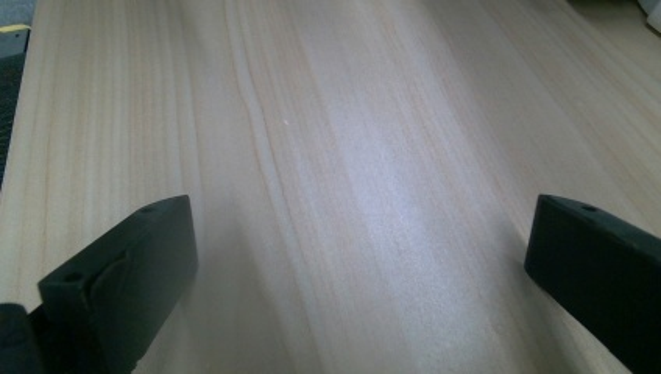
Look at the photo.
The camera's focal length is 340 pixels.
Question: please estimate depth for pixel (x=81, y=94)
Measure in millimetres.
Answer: 126 millimetres

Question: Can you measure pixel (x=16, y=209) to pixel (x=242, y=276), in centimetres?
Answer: 7.6 centimetres

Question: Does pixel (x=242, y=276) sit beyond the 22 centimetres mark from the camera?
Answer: nope

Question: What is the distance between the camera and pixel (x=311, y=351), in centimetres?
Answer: 8.7 centimetres

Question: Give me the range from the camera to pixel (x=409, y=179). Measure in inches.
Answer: 4.3 inches

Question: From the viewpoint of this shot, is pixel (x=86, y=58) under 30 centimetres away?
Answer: yep

